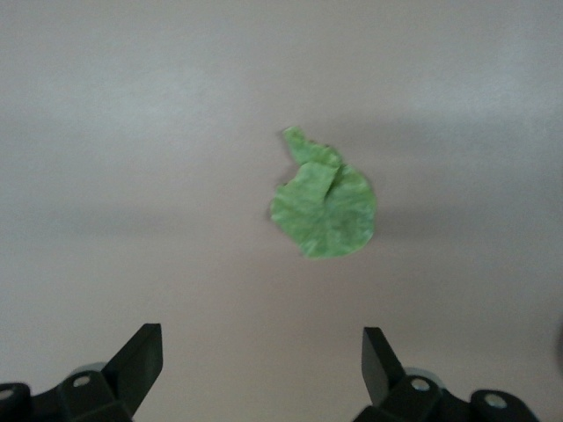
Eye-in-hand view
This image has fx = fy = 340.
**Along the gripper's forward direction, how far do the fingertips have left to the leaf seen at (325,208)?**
Approx. 209 millimeters.

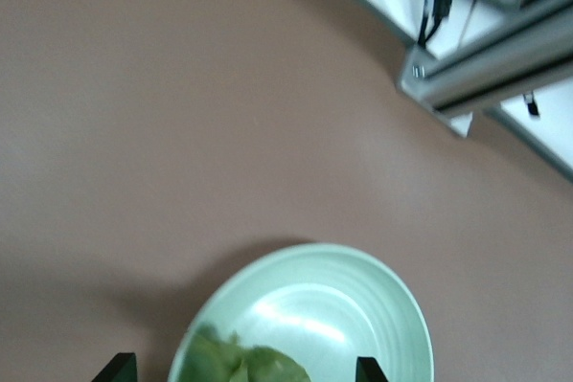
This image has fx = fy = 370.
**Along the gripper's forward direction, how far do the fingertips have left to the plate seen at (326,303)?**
Approx. 100 millimeters.

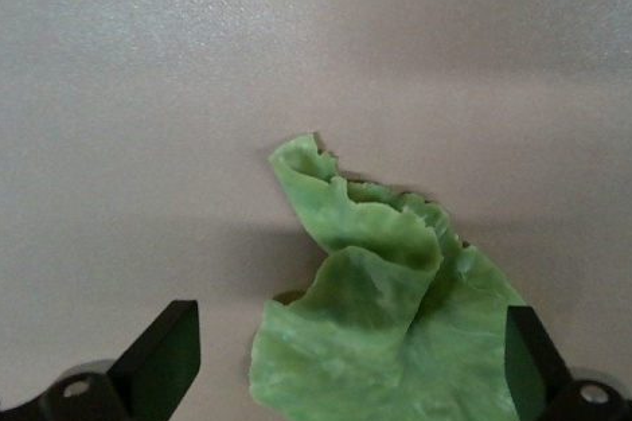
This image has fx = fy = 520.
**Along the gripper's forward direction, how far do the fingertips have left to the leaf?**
Approx. 22 millimeters.

